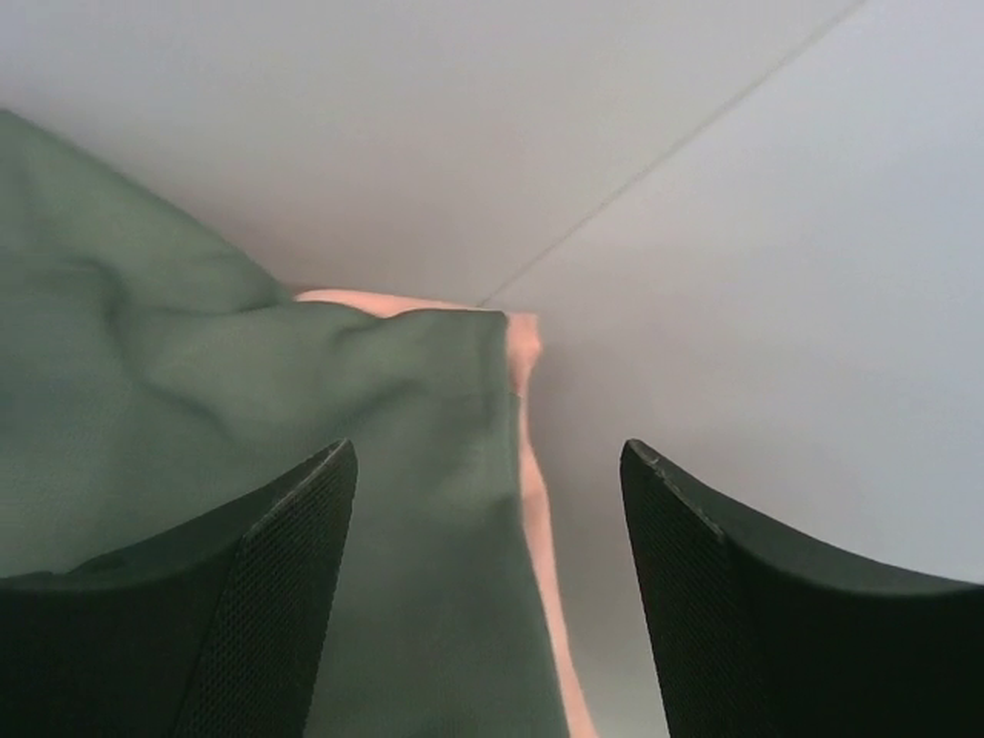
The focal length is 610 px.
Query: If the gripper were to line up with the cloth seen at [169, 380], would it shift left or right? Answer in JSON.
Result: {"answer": "left"}
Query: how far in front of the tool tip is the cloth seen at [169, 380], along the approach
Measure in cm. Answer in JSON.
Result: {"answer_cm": 4.6}
